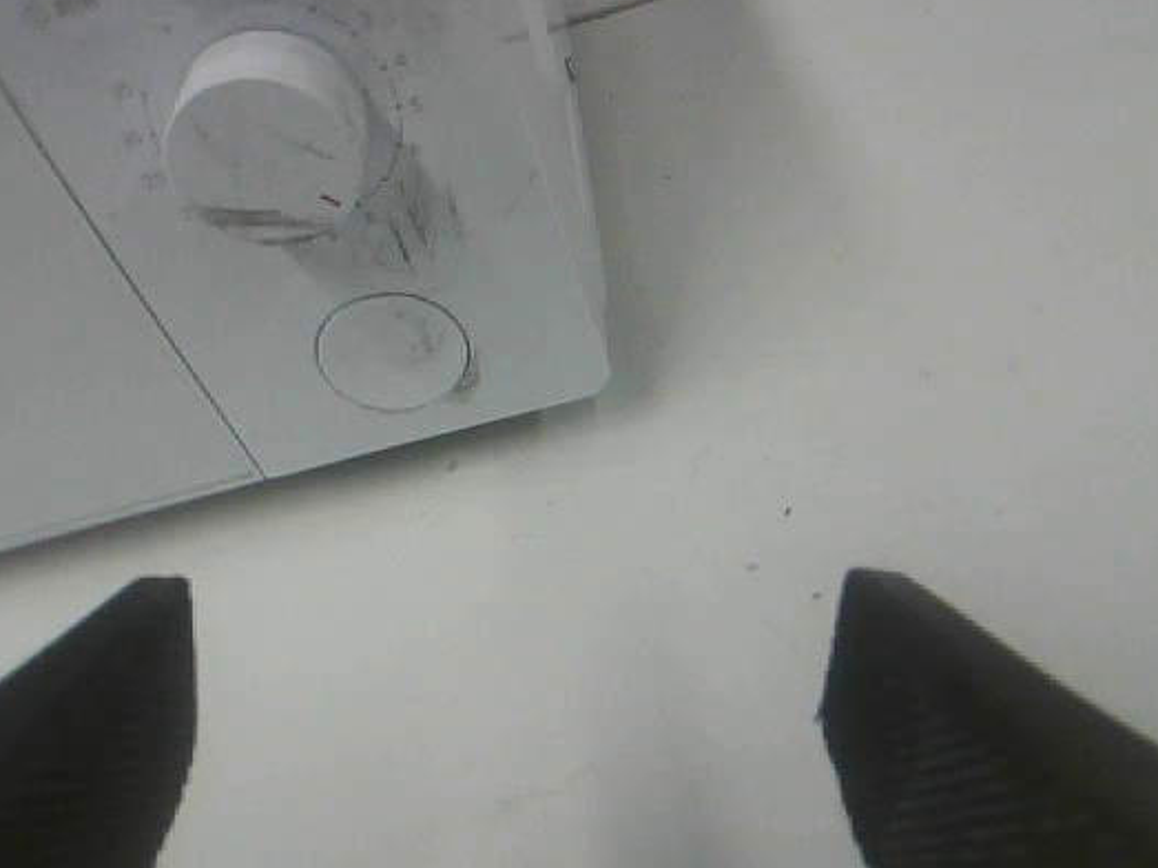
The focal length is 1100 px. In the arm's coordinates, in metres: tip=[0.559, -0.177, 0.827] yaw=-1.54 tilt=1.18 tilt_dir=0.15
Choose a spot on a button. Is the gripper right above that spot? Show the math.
Button: pixel (390, 353)
Spot straight below the gripper: below the image
Gap right in the image ≈ -0.044 m
Gap up in the image ≈ 0.122 m
Image right, in the arm's axes = (cos(yaw), sin(yaw)) = (cos(-1.54), sin(-1.54)) = (0.031, -1.000)
Image up, in the arm's axes = (-sin(yaw), cos(yaw)) = (1.000, 0.031)
Move = gap right × image right + gap up × image up = -0.044 × (0.031, -1.000) + 0.122 × (1.000, 0.031) = (0.121, 0.048) m
New position = tip + move = (0.559, -0.177) + (0.121, 0.048) = (0.680, -0.129) m
Distance to move = √(0.121² + 0.048²) = 0.130 m
Lined up (within 0.02 m)? 0.130 ≥ 0.02, so no
